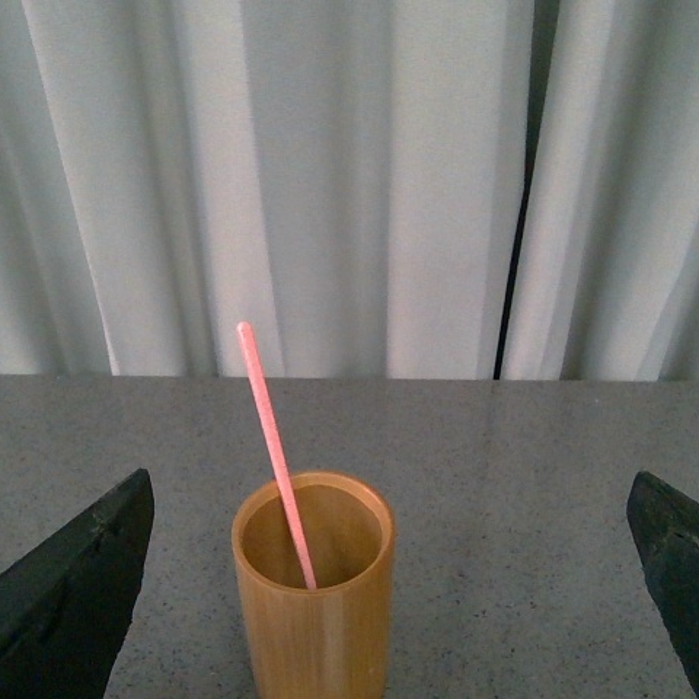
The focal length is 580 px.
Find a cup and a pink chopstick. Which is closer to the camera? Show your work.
Cup: at (319, 641), depth ~ 27.1 cm
Pink chopstick: at (248, 341), depth ~ 30.6 cm
Depths: 27.1 < 30.6
Closer: cup
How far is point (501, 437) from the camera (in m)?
0.56
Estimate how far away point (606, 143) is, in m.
0.55
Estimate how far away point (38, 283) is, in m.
0.66
